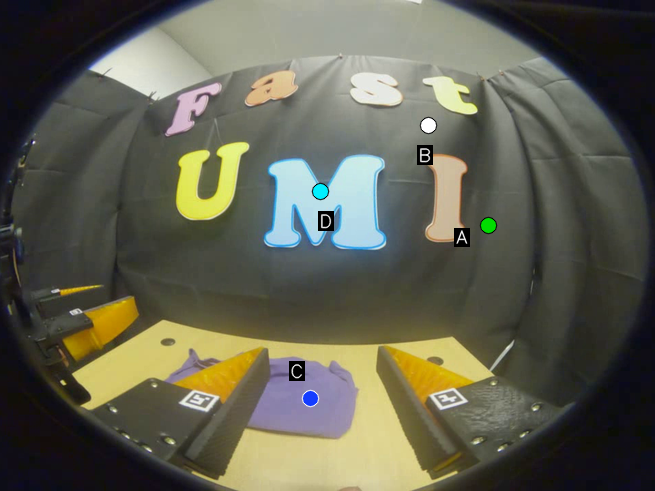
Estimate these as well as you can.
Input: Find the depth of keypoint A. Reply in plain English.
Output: About 22.8 inches from the camera.
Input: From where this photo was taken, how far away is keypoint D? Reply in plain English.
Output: I'd say 23.8 inches.
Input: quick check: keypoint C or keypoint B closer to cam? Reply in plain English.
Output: Keypoint C is the nearer one.
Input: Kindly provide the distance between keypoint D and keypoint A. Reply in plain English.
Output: ~22.0 inches
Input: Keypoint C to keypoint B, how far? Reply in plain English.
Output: Estimated: 37.2 inches.
